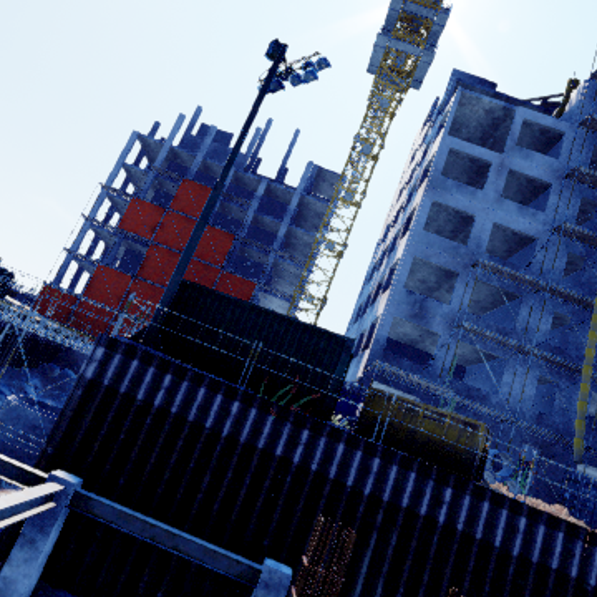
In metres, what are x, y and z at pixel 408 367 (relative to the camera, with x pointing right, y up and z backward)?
(6.30, -3.83, -31.04)

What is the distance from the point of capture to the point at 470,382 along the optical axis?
37423 mm

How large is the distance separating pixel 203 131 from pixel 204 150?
10.9 metres

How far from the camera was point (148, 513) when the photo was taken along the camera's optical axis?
1379 centimetres

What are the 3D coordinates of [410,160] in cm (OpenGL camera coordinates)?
(1094, 1375, -5155)

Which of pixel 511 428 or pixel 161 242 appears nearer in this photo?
pixel 511 428

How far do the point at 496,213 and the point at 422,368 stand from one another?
11110 mm

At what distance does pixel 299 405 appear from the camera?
51.5ft

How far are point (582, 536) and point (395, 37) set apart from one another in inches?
1828

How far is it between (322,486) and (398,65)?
43.9 metres

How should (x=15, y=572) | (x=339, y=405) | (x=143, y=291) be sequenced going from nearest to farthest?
(x=15, y=572), (x=339, y=405), (x=143, y=291)

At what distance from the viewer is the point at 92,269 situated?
58.3m

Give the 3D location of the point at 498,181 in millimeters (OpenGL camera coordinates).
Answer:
(12793, 7619, -33989)

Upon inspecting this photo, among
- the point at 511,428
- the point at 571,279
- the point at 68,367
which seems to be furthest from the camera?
the point at 68,367

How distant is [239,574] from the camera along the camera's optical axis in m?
11.6

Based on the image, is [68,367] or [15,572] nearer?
[15,572]

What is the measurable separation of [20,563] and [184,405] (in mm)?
4981

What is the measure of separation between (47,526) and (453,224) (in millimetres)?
31572

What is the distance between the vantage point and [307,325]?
16.3m

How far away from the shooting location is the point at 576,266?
3605 centimetres

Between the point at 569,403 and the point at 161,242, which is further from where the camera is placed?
the point at 161,242

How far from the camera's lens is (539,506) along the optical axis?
16.2 m

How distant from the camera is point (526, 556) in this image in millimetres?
14261
